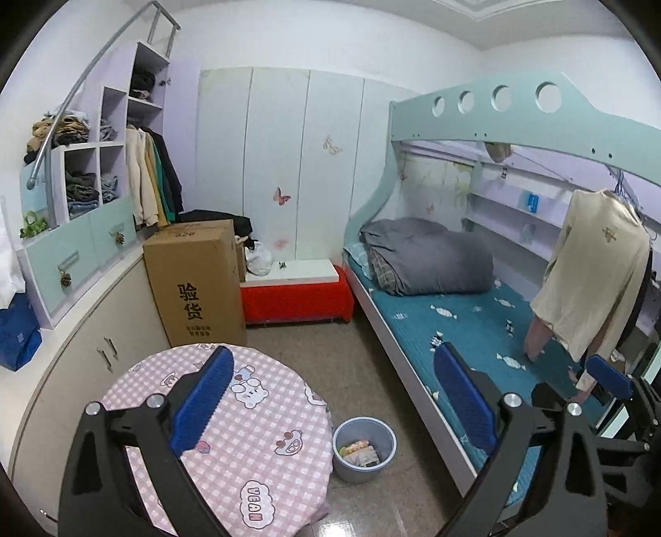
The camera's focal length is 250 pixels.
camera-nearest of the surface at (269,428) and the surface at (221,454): the surface at (221,454)
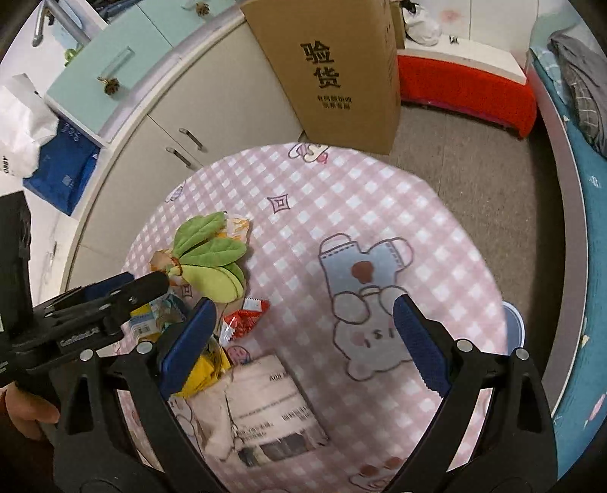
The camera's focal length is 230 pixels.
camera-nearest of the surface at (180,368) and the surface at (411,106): the surface at (180,368)
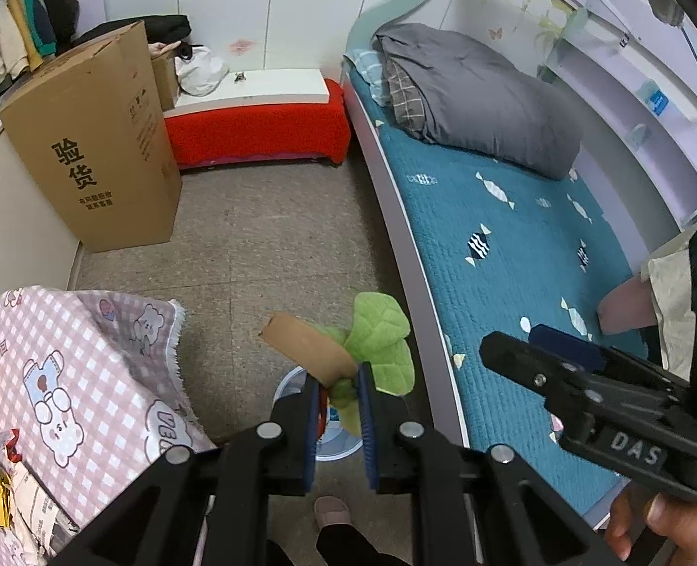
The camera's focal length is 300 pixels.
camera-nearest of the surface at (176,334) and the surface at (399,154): the surface at (176,334)
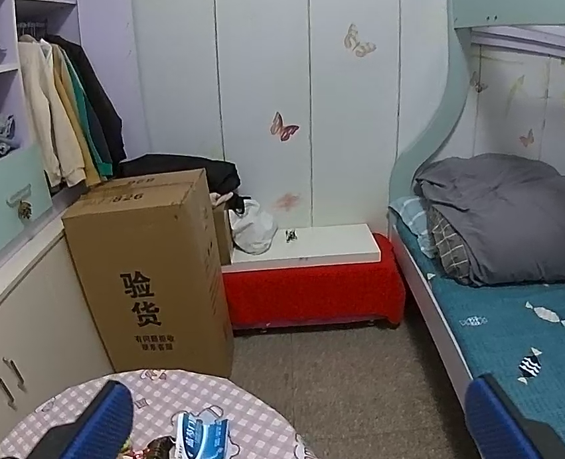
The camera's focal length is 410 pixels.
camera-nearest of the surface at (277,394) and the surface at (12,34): the surface at (12,34)
